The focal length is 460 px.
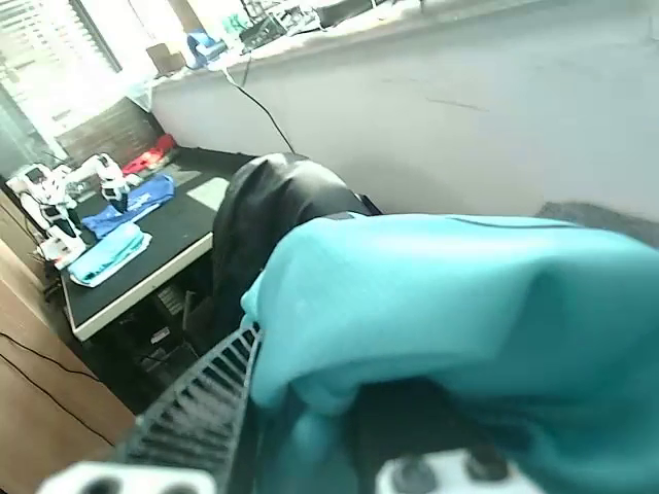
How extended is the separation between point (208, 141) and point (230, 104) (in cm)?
34.7

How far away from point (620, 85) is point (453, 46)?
0.633ft

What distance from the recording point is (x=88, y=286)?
1103 mm

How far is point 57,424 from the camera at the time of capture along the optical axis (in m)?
1.30

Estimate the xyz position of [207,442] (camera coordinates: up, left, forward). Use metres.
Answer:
(-0.035, 0.022, 0.085)

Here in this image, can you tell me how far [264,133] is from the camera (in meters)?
1.13

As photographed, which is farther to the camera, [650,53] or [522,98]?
[522,98]

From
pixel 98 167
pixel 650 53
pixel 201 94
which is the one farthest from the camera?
pixel 98 167

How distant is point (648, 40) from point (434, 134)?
0.31 meters

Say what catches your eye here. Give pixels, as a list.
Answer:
- teal shirt [463,298]

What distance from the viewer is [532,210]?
24.32 inches

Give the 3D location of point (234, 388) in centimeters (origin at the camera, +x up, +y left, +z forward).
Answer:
(-3.0, 2.0, 9.9)

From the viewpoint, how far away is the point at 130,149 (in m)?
2.08

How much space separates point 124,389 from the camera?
1.61 m

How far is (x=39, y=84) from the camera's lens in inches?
75.66

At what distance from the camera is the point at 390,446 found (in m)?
0.08

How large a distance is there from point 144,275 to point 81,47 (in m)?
1.46

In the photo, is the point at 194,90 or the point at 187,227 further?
the point at 194,90
